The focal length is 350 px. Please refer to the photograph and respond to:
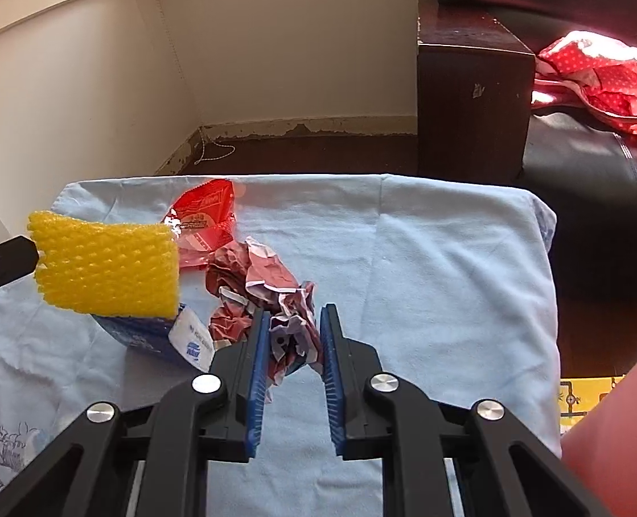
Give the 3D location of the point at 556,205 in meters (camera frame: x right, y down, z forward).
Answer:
(0.415, -0.080, 0.503)

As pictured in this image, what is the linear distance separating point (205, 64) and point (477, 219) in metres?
1.320

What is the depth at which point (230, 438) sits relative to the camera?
0.069m

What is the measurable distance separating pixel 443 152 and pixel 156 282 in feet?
1.635

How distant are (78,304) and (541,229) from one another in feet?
1.090

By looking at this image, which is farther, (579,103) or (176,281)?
(579,103)

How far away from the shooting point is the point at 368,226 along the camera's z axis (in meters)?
0.276

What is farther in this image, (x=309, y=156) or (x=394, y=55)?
(x=309, y=156)

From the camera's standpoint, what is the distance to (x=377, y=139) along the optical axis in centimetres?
128.2

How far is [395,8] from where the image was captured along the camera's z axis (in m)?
0.908

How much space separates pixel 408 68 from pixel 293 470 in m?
1.239

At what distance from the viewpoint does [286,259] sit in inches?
10.50

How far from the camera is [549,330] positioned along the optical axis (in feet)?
0.604

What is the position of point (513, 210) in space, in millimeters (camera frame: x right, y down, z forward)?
(156, -34, 246)

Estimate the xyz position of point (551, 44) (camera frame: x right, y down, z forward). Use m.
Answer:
(0.607, -0.516, 0.614)

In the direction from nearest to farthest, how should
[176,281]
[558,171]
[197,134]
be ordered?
[176,281] → [558,171] → [197,134]

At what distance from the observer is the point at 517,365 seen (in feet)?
0.567

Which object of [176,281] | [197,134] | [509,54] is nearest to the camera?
[176,281]

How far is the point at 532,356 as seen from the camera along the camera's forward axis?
0.562 feet

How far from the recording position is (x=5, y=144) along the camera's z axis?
589 mm

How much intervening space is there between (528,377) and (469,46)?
1.451 ft

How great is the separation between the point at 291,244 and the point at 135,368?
153mm
